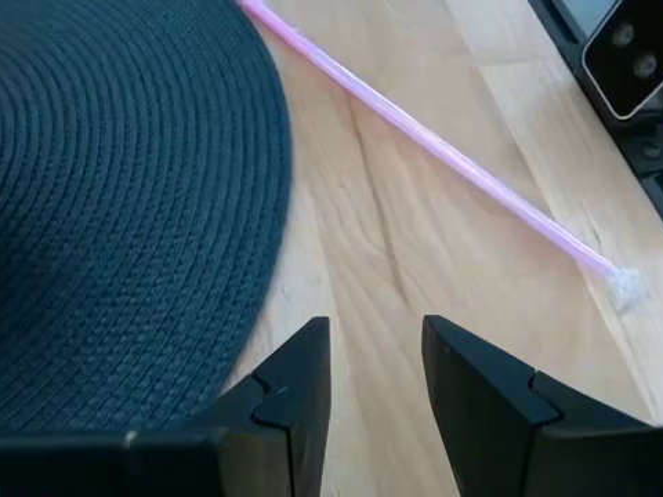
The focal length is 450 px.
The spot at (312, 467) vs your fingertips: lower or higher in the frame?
lower
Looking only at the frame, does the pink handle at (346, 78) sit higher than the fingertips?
yes
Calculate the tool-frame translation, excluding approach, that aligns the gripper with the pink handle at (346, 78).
left: 4 millimetres / up: 61 millimetres
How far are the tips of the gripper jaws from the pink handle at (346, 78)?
142 millimetres
